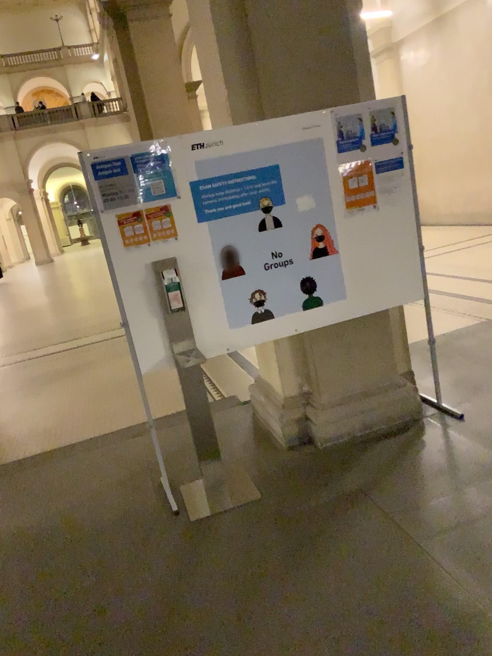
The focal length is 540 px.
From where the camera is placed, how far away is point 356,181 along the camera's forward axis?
312 cm

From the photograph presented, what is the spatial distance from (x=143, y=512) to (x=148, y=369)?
807mm

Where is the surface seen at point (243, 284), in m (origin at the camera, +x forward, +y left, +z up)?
(3.04, 0.01, 0.20)

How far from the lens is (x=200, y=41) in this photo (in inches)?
122

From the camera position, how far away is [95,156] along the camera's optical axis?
2725mm

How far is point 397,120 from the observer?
3.13 meters

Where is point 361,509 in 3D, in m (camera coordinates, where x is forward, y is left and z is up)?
(2.63, -0.57, -0.92)

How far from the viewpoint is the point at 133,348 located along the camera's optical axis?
2896 mm

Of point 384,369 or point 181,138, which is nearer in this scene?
point 181,138

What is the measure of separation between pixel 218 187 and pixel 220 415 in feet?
6.14

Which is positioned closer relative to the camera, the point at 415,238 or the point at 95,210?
the point at 95,210

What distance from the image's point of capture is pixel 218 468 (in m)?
3.31

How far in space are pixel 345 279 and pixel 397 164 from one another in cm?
73

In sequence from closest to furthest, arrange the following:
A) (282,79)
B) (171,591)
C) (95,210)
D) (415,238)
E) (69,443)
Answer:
(171,591) < (95,210) < (282,79) < (415,238) < (69,443)

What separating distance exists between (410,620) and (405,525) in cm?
56

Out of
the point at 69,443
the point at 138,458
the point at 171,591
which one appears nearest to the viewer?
the point at 171,591

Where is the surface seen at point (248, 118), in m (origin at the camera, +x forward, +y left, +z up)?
(3.08, -0.02, 1.15)

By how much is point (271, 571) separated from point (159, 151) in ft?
6.82

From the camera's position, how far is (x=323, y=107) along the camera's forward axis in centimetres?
305

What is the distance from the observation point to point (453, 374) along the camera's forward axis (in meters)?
4.04

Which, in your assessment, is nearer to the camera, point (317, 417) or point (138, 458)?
point (317, 417)

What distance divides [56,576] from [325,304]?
2003 millimetres

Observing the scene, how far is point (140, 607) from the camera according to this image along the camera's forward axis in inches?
89.7
